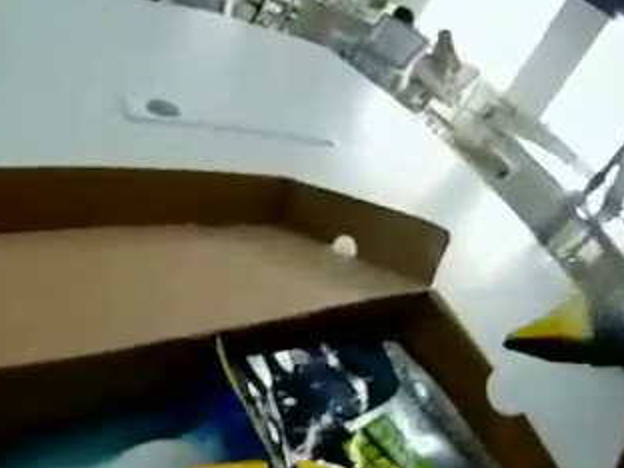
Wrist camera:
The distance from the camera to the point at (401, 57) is 286.6 cm.
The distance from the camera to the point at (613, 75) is 323.8 cm.
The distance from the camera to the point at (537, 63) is 380.0 cm.
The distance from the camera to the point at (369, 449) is 15.6 cm.
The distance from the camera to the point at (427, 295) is 24.2 cm.
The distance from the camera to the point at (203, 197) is 30.0 cm.
